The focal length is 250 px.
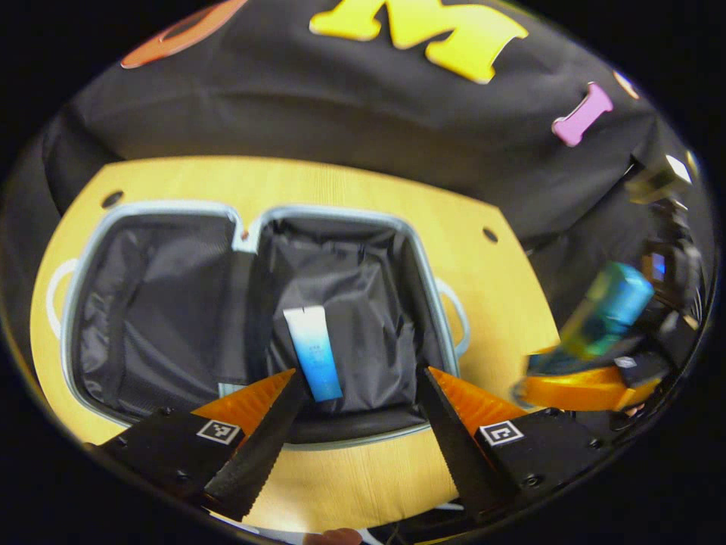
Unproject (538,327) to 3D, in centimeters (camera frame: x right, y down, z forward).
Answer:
(42.6, 15.1, 45.7)

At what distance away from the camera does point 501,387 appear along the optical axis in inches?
13.37

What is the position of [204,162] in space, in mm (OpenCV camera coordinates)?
(-330, -260, 366)

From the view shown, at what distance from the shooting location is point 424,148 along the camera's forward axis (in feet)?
1.469

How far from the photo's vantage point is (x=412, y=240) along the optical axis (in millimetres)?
350

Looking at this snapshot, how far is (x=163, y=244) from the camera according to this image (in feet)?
0.750

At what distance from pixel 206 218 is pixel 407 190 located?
0.442 meters

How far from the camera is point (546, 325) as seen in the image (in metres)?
0.473

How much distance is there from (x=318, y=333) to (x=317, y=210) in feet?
0.598

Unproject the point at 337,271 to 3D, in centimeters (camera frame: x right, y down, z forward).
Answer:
(-3.6, -0.2, 33.7)

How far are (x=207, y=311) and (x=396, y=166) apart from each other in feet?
1.611

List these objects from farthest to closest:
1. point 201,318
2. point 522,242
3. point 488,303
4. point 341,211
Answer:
point 522,242 → point 488,303 → point 341,211 → point 201,318

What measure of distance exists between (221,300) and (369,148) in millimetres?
421

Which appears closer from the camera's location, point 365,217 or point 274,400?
point 274,400

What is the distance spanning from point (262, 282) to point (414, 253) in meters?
0.214

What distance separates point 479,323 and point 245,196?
1.644 ft

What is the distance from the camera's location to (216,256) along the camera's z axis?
0.814 ft

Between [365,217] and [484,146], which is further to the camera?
[484,146]

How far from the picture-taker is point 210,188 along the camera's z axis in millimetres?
357

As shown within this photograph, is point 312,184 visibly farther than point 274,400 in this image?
Yes

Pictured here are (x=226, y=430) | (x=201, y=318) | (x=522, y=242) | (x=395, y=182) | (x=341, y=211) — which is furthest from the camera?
(x=522, y=242)

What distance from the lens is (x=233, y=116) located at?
0.962 feet

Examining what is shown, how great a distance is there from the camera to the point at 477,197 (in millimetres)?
624
